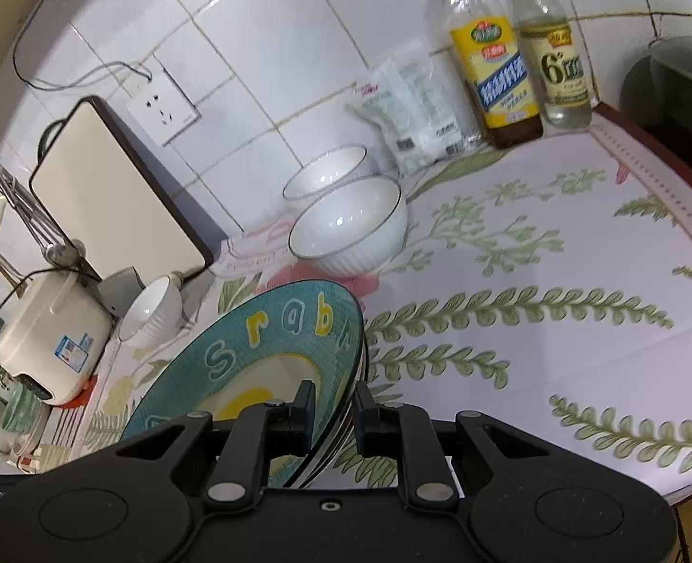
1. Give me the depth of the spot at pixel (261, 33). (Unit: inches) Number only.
14
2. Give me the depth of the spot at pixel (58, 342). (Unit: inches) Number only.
19
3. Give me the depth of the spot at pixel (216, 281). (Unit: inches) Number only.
20
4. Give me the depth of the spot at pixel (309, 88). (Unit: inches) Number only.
16
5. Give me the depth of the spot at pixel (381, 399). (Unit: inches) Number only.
9
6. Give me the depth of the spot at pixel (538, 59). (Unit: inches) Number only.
12
